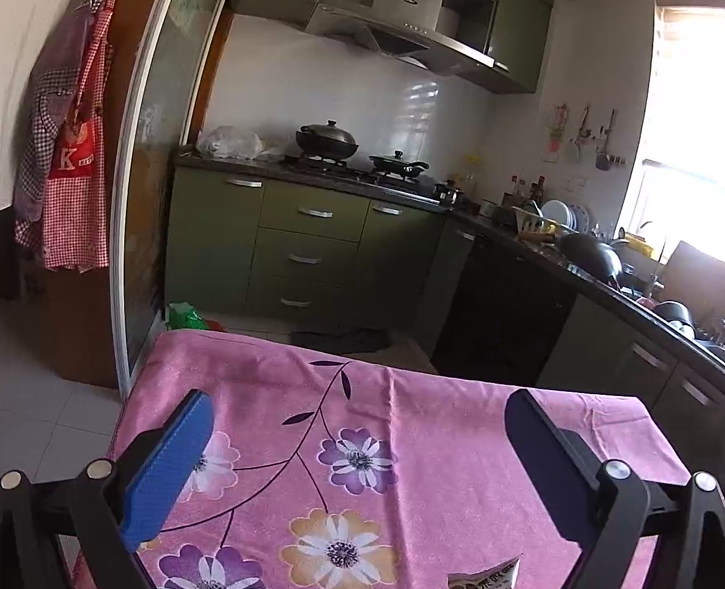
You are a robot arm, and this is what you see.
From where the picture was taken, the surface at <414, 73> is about 187 cm away.
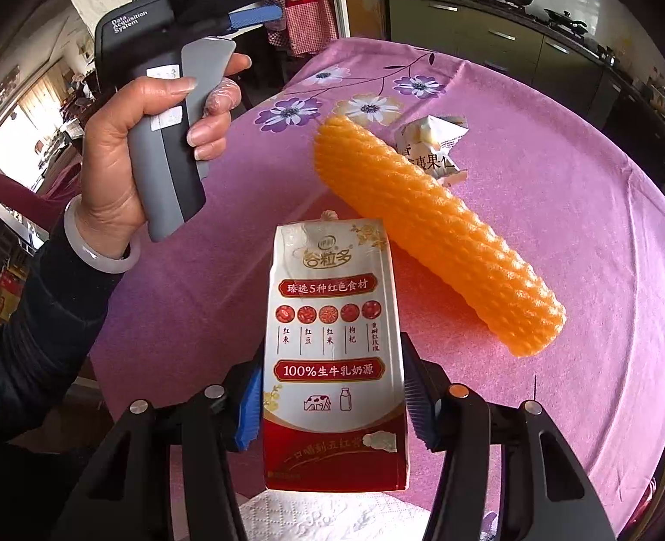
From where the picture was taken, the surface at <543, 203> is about 16 cm away.
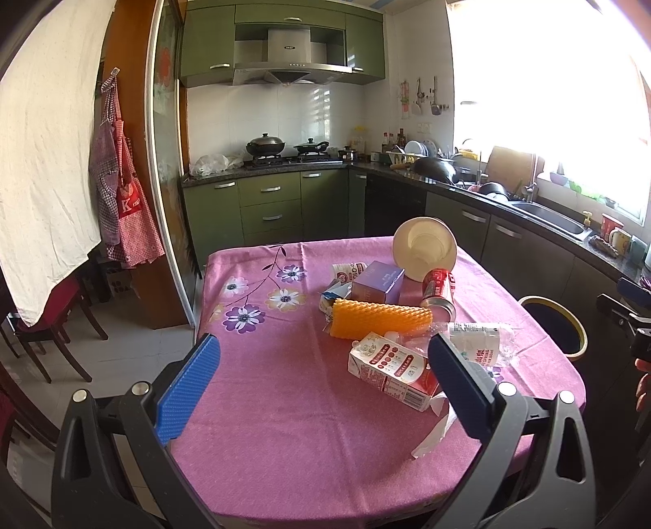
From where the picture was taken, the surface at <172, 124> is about 131 cm away.
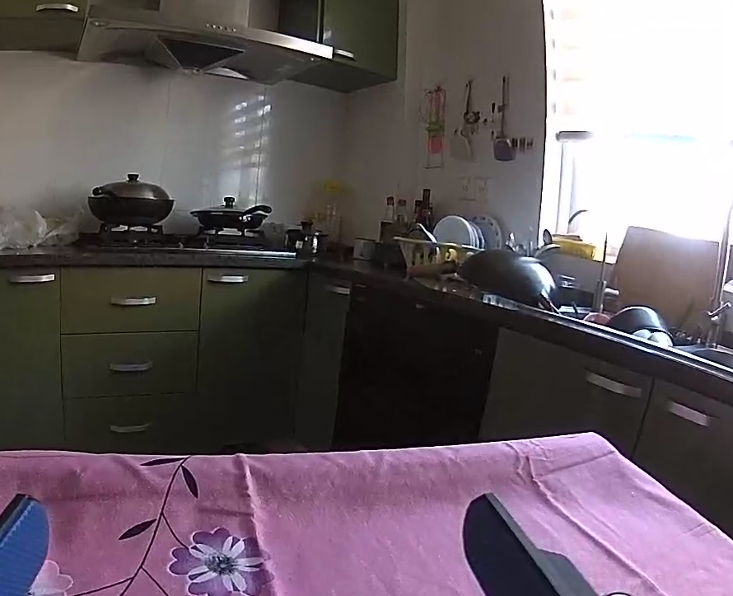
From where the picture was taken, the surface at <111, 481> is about 30 cm away.
